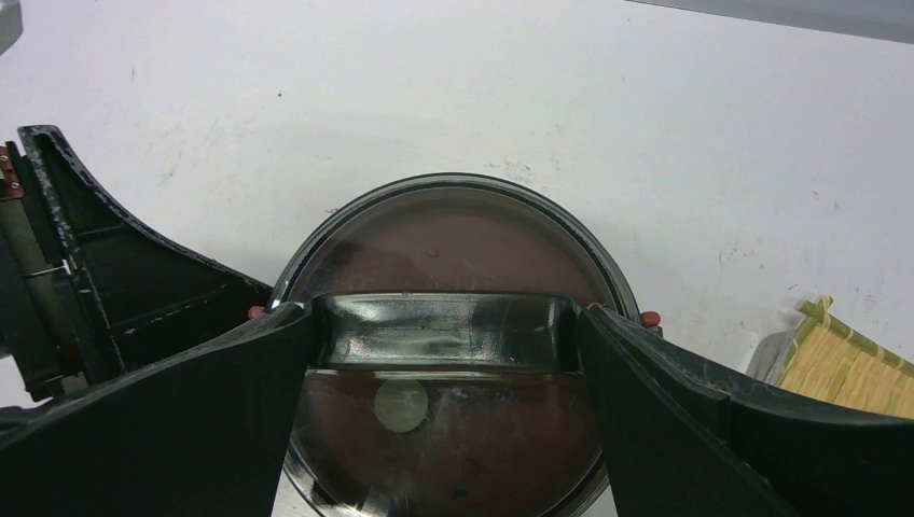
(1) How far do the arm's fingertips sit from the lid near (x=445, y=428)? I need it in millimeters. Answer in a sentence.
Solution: The distance separating the lid near (x=445, y=428) from the fingertips is 44 millimeters.
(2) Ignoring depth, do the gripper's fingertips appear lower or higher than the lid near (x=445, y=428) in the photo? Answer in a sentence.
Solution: The gripper's fingertips are higher in the photo.
